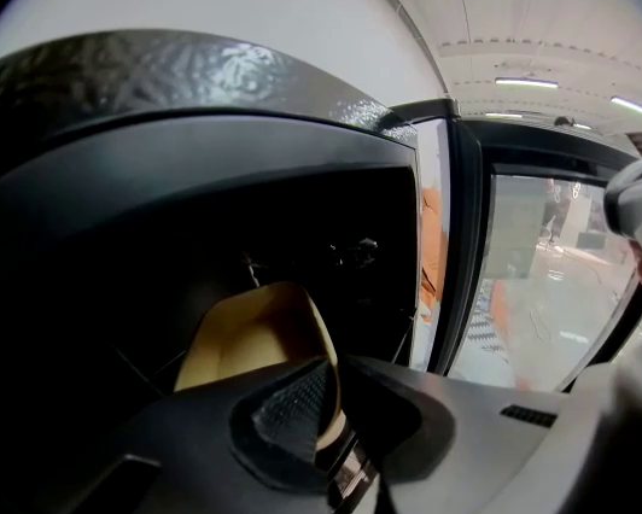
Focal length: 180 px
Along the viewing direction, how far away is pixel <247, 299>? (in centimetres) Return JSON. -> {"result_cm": 17.9}
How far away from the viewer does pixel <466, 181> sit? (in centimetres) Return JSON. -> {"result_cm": 10.9}
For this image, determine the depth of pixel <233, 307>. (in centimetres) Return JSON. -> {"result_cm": 17.6}
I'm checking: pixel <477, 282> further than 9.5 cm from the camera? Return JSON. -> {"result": true}
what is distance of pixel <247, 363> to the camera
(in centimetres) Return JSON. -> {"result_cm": 14.6}
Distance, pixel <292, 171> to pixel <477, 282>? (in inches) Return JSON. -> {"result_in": 7.6}
